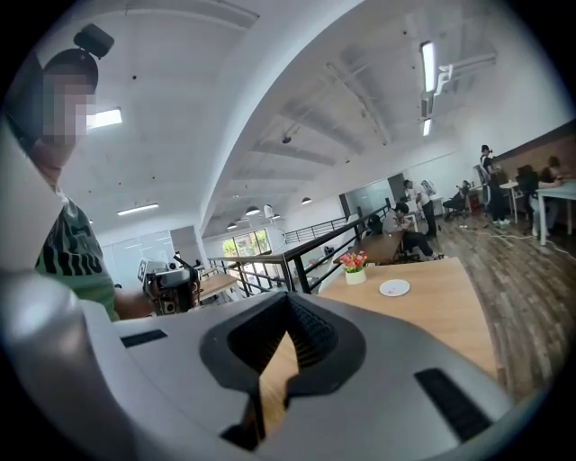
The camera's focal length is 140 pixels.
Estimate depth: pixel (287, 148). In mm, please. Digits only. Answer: 4143
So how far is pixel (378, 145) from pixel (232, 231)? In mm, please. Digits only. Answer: 8124
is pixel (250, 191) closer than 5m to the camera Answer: No.
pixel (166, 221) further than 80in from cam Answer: Yes.
